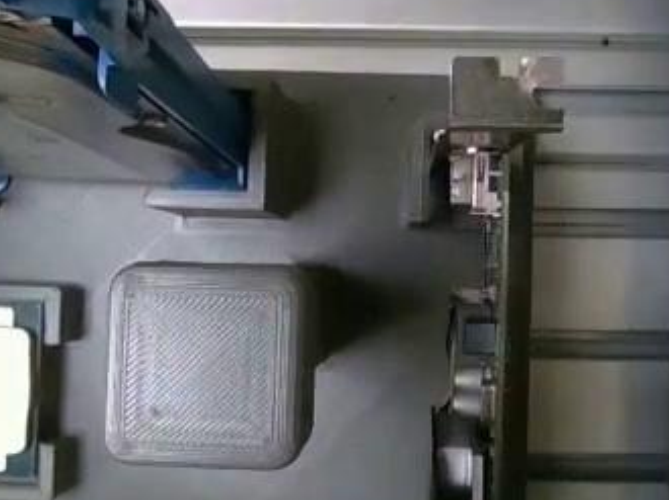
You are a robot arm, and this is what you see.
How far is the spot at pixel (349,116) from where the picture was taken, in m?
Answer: The camera is 0.255 m from the spot at pixel (349,116).
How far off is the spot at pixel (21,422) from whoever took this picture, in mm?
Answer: Looks like 244 mm.
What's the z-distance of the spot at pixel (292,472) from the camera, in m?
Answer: About 0.253 m from the camera.
